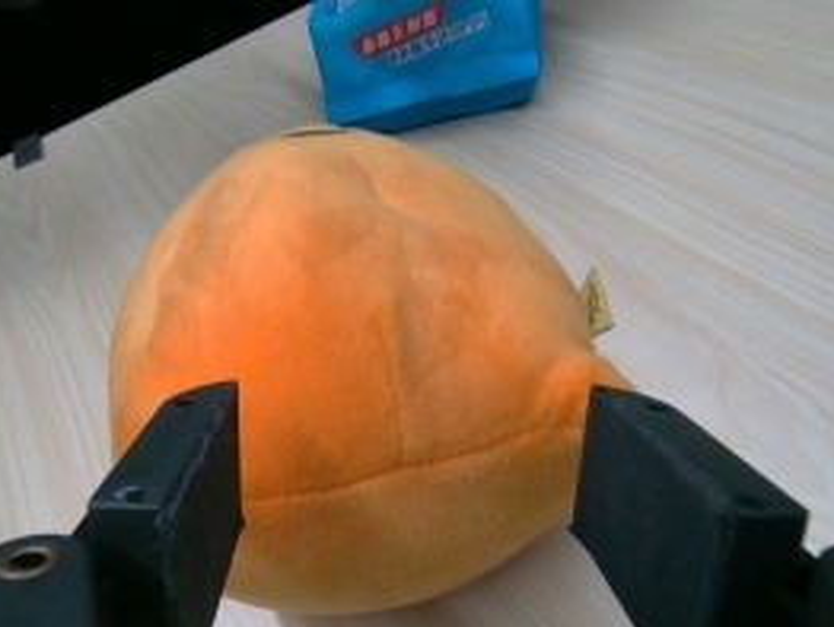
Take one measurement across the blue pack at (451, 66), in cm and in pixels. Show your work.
Real size ≈ 11.0 cm
Opposite edges: (316, 66), (539, 66)
Size in pixels = 539 - 316 = 223 px
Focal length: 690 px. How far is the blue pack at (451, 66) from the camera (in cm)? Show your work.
Distance from the camera = focal length · real size / size in pixels = 690 · 11.0 / 223 = 34.0 cm
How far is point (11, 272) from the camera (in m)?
0.385
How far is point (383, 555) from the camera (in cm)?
13.3
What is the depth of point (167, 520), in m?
0.068
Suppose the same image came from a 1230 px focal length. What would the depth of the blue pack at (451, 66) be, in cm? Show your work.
Distance from the camera = focal length · real size / size in pixels = 1230 · 11.0 / 223 = 60.7 cm
